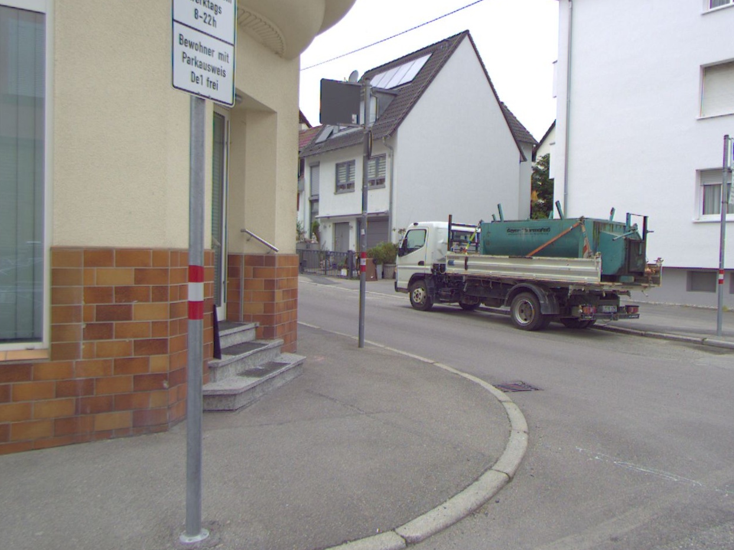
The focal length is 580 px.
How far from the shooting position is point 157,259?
13.8ft

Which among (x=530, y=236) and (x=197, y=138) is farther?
(x=530, y=236)

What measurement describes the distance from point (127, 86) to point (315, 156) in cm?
2703

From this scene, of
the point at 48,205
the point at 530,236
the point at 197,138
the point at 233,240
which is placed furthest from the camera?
the point at 530,236

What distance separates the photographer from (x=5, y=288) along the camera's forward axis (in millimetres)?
4094

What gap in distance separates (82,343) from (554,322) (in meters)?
10.2

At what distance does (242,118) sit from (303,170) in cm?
2599

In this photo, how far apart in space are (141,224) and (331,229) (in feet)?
83.6

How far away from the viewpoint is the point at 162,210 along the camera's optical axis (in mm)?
4277

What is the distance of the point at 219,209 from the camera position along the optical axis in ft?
19.5

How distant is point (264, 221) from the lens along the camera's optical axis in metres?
6.20

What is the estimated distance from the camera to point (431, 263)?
14109 millimetres

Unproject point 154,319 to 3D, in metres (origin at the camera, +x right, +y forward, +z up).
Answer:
(-1.53, 4.21, -0.31)

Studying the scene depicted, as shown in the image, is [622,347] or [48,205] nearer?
[48,205]

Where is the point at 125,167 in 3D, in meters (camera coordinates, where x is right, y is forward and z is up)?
(-1.71, 4.12, 0.73)

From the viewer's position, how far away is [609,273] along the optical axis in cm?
1135

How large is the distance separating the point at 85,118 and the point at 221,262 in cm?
234

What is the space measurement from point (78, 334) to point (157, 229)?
0.87 metres

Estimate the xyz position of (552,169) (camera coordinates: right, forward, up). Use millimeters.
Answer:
(6241, 19475, 3424)

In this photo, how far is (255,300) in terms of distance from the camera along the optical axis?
6.19 metres

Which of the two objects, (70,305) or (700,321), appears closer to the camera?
(70,305)

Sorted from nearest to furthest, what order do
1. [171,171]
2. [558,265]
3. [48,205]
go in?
[48,205] < [171,171] < [558,265]

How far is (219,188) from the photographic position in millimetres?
6110
